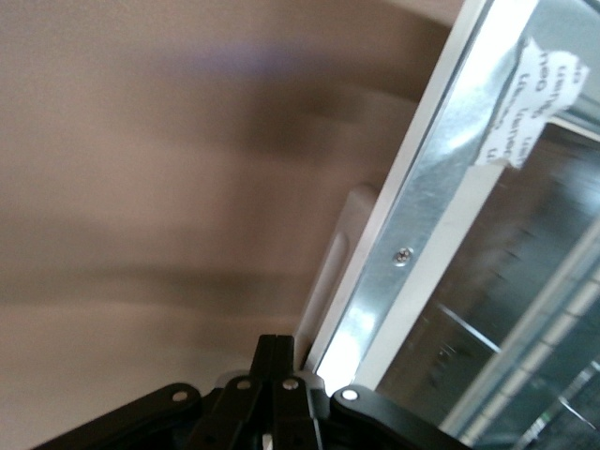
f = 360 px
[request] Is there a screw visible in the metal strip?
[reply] Yes, there is one.
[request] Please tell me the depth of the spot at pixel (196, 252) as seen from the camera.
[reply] 7.1 in.
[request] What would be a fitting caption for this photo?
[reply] A black gripper points toward a metal-edged frame beside a plain beige surface.
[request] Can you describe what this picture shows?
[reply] A black gripper at the bottom faces a slanted pale frame with a shiny metal strip, a piece of printed white tape and a glassy panel on the right, with a blank beige surface on the left.
